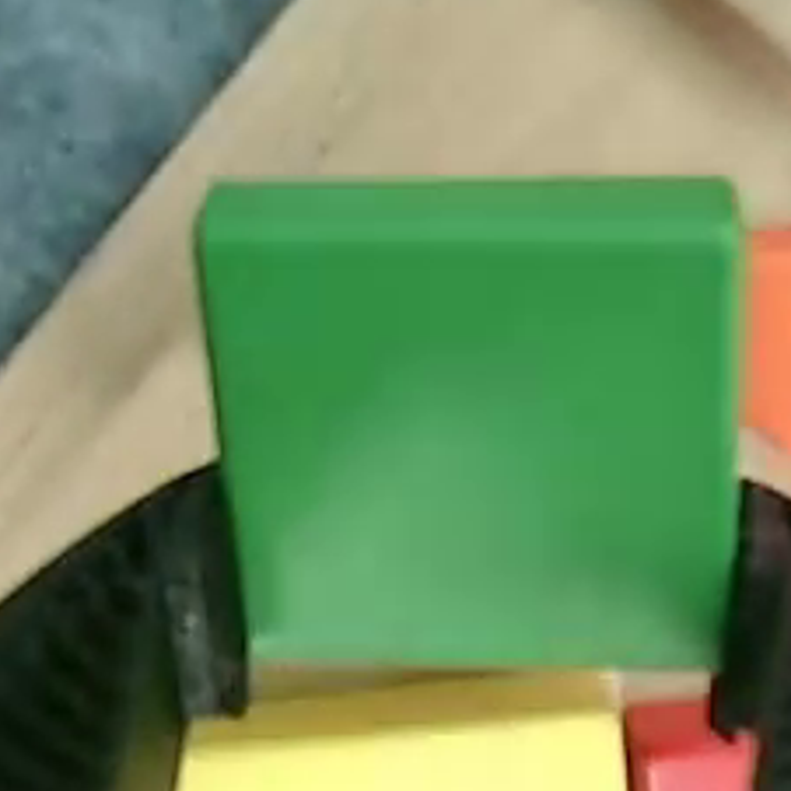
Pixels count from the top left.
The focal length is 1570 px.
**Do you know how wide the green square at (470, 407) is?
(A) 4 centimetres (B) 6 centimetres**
A

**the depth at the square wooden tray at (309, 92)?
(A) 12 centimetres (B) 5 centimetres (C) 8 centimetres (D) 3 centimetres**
A

